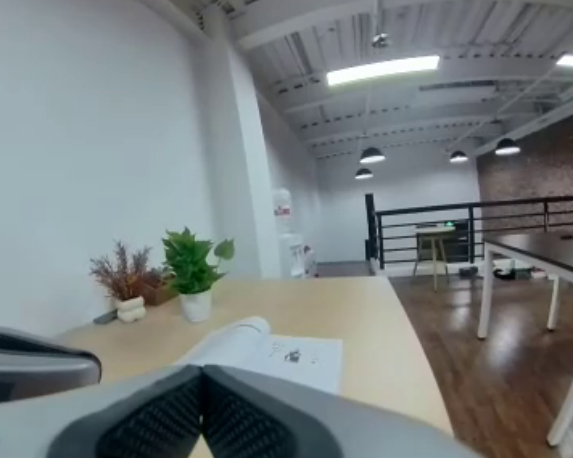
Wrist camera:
What is the depth value of point (255, 335), in centimeters? Round it.

50 centimeters

What's the camera depth reading for the book near (274, 355), in centimeters? Round it.

47 centimeters

Tell which is farther away: point (81, 76) or point (345, 130).

Point (345, 130)

Does point (242, 323) fall at a range of less than 22 centimeters from the camera?

No

At what distance from the camera does point (340, 367) appear, in centimeters? Round it.

43 centimeters

